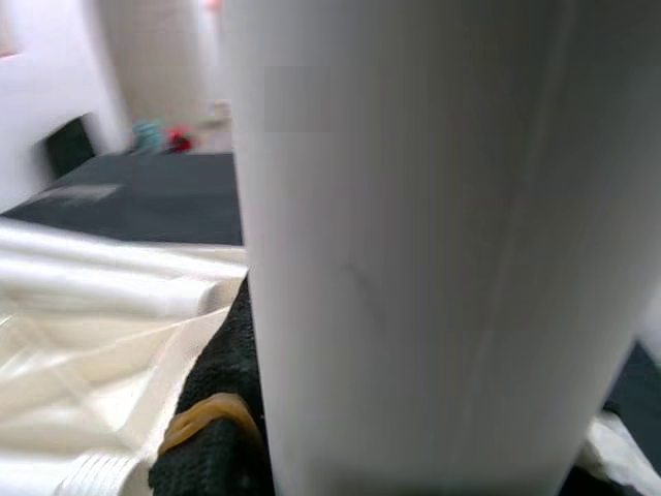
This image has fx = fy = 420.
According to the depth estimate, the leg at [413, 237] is five centimetres from the camera.
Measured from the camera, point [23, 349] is twenty-nine centimetres away.
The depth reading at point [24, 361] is twenty-nine centimetres.
